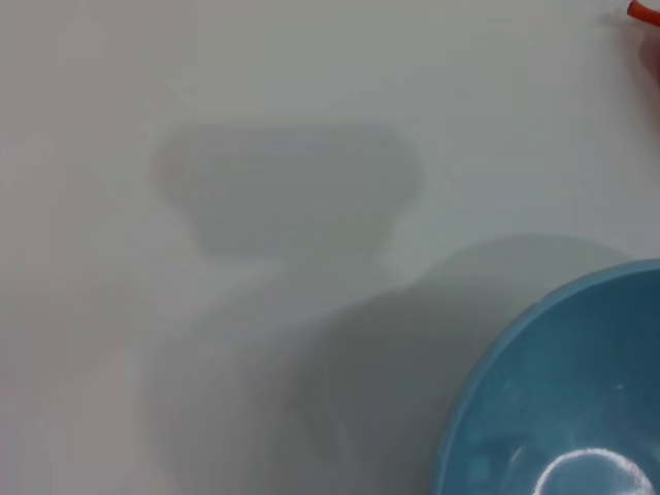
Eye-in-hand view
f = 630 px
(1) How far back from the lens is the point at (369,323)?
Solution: 23.3 cm
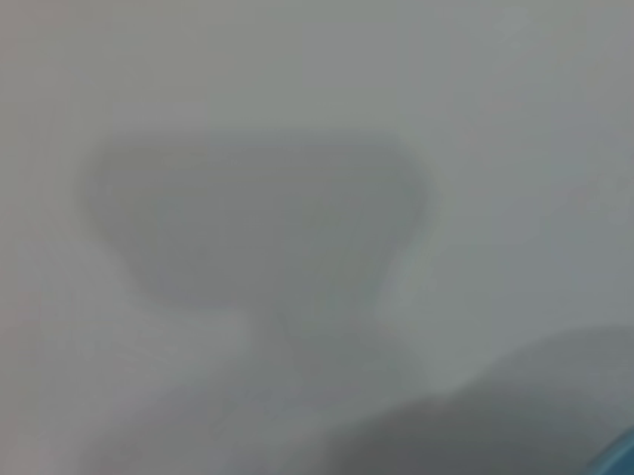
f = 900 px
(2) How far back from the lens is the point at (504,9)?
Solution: 30.4 cm
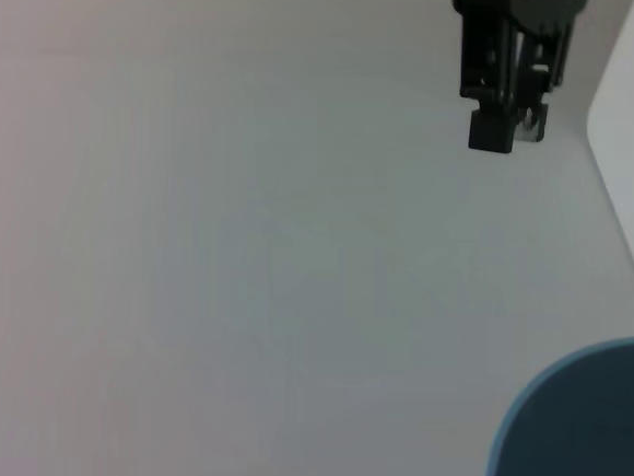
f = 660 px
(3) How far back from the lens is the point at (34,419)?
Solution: 47.1 cm
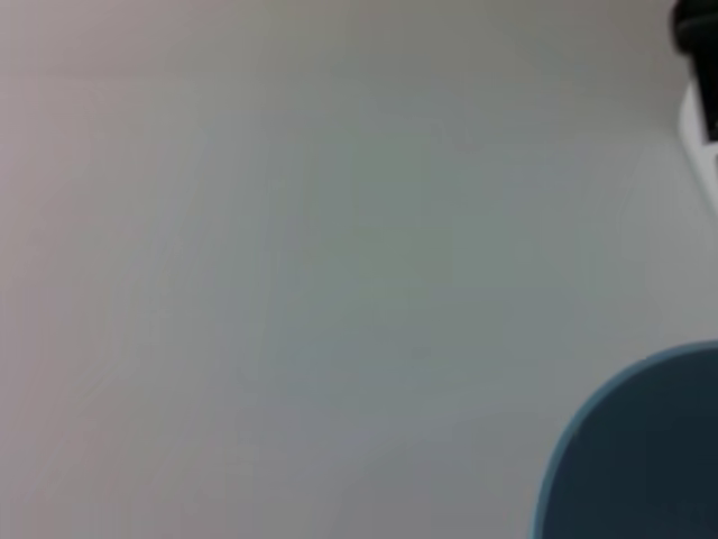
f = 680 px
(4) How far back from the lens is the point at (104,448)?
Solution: 47.4 cm
